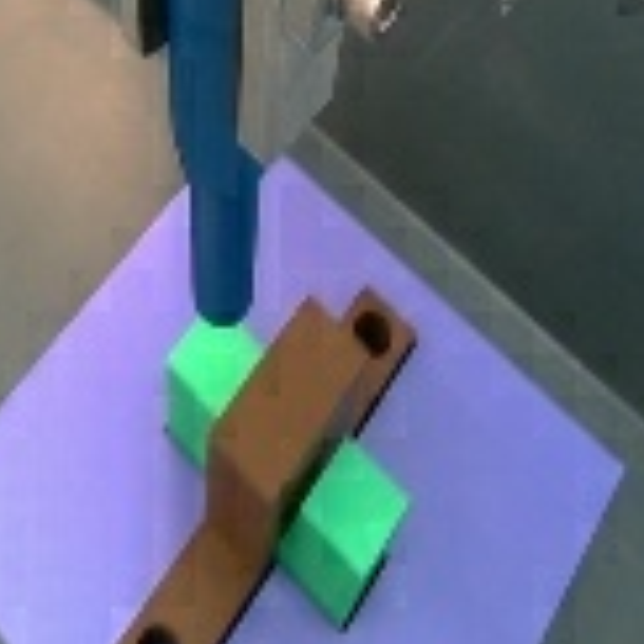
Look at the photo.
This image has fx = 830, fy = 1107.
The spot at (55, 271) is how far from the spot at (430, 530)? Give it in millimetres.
233 millimetres
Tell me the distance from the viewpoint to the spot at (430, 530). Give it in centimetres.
38.4 centimetres
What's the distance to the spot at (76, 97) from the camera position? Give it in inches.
20.0 inches
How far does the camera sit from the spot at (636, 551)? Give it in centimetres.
45.5 centimetres
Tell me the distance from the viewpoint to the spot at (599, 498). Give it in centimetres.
40.2 centimetres
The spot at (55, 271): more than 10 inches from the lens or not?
Yes
